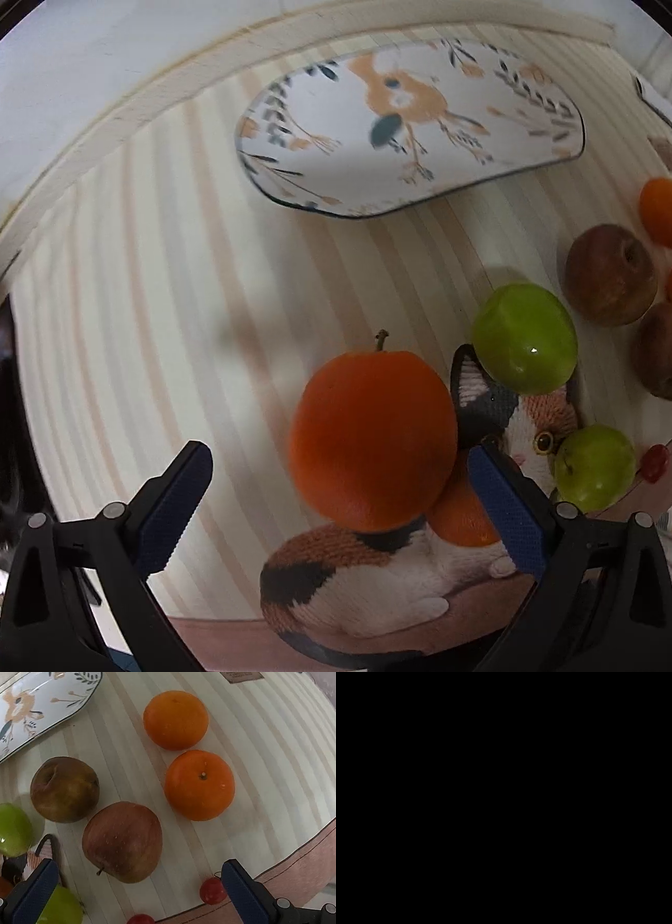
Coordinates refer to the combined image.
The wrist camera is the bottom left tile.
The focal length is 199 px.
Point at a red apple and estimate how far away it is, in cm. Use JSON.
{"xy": [123, 841], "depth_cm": 14.2}
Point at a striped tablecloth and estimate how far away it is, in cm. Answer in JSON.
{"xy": [253, 747], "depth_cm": 19.7}
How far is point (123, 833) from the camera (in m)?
0.143
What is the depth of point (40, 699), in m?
0.246
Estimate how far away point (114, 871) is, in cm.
14.0
